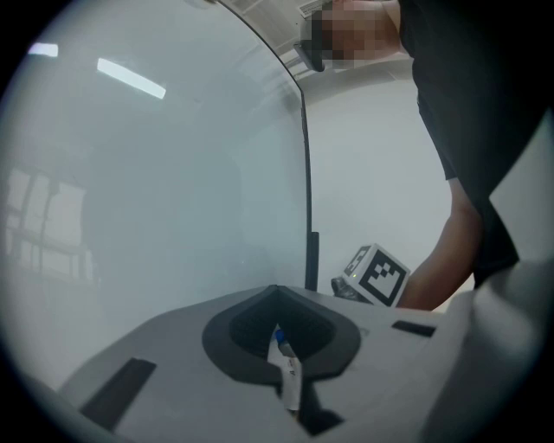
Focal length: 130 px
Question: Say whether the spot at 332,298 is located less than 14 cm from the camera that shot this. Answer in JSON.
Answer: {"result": true}

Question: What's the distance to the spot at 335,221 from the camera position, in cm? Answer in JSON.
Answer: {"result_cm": 76.8}

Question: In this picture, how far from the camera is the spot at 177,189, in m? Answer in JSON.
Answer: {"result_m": 0.093}

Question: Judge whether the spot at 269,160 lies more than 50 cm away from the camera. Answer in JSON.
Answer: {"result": false}

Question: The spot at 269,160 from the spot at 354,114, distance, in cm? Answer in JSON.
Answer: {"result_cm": 123.8}

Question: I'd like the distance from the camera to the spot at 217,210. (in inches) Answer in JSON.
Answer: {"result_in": 4.9}

